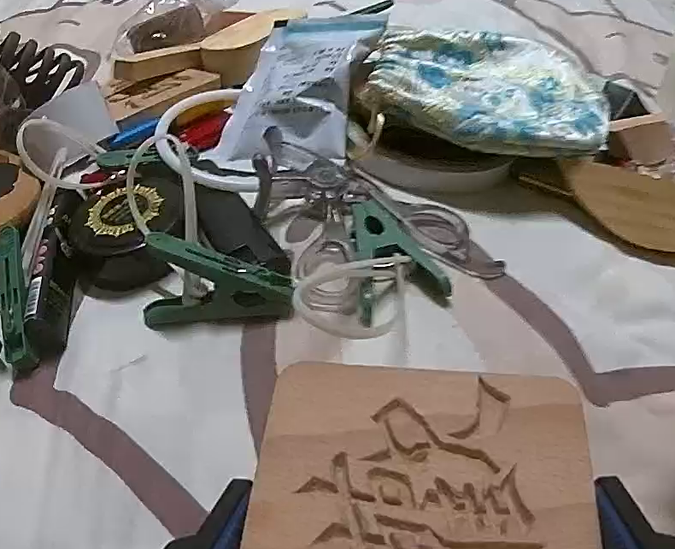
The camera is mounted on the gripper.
Between the blue-and-white pouch at 485,93 and the carved wooden coaster at 421,499, the one closer to the camera is the carved wooden coaster.
The depth offset of the surface at 294,35 relative to the surface at 384,461 is 150 mm.
The depth of the surface at 570,101 is 216 mm.
